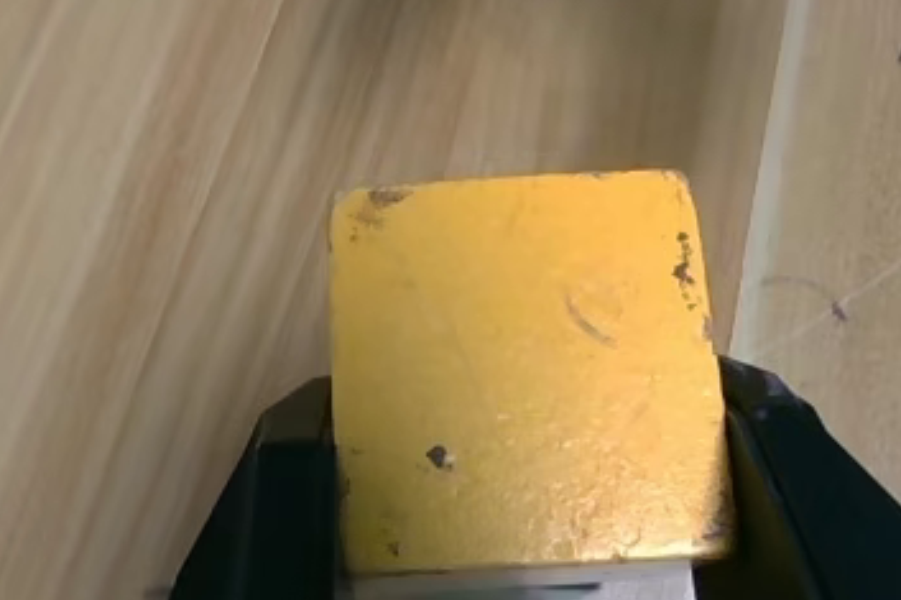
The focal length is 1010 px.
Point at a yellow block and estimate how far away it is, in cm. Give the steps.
Location: (529, 368)
Endpoints: (333, 401), (720, 377)
Size in pixels = sqrt((720 - 333)^2 + (401 - 377)^2) = 388 px
Physical size ≈ 4.0 cm
Distance = focal length * physical size / size in pixels = 1010 * 4.0 / 388 = 10.4 cm
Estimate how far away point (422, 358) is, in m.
0.107
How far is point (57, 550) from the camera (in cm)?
23.6
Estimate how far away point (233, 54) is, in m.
0.277
